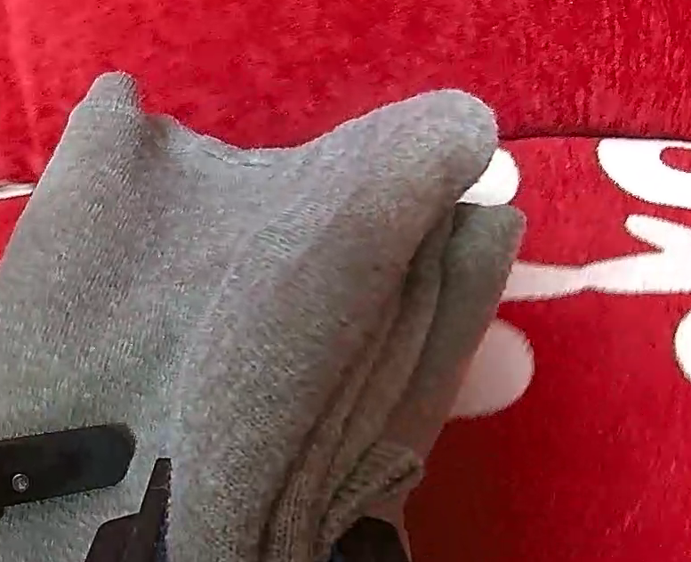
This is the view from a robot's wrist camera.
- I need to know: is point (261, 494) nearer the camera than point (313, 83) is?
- yes
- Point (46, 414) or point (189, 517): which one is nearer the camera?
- point (189, 517)
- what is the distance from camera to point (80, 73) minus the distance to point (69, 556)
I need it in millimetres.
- approximately 255 millimeters
